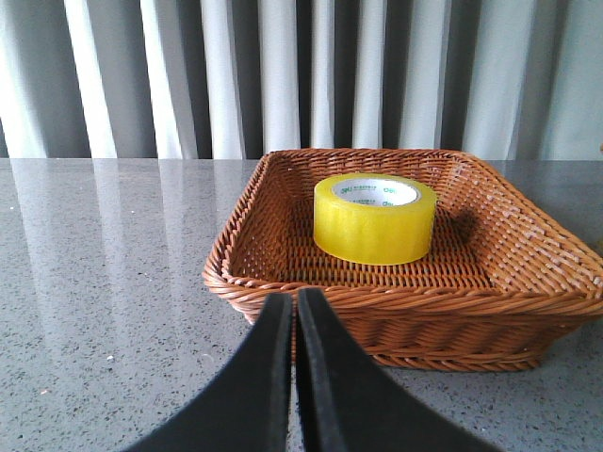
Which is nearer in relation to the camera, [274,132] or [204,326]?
[204,326]

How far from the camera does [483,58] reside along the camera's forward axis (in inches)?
27.38

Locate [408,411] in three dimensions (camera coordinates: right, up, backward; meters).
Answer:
(0.015, -0.028, -0.064)

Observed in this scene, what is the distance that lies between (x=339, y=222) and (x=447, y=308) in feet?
0.527

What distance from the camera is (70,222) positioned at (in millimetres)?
516

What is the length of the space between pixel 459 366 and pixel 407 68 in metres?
0.526

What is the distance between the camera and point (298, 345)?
0.106 m

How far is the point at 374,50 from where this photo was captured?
27.21 inches

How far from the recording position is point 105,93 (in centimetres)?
73.0

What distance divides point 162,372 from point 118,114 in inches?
22.33

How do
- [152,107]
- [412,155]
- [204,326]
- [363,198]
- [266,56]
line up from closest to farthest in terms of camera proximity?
[204,326] < [363,198] < [412,155] < [266,56] < [152,107]

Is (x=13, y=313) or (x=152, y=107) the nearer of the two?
(x=13, y=313)

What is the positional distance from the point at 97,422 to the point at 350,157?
1.242ft

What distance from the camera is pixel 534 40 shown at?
26.64 inches

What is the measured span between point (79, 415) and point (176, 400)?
5.2cm

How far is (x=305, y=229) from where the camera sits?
0.467m

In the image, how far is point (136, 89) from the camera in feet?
2.491

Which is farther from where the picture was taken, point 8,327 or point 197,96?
point 197,96

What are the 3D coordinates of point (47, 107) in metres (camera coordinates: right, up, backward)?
(-0.415, 0.159, -0.759)

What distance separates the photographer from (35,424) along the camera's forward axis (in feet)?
0.830

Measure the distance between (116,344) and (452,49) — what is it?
2.045 ft

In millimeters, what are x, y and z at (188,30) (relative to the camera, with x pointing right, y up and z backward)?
(-175, 270, -719)

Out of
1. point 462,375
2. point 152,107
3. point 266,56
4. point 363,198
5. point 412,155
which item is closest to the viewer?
point 462,375
